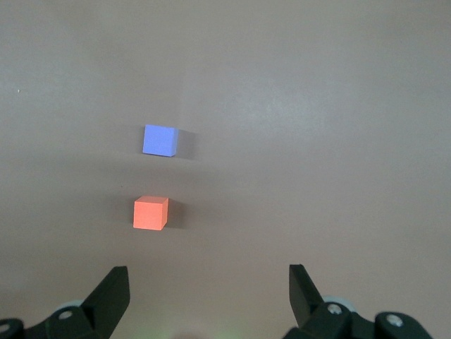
Can you tell me the distance from the gripper's fingers to the blue block? Measure in centimeters.
About 44.8 centimetres.
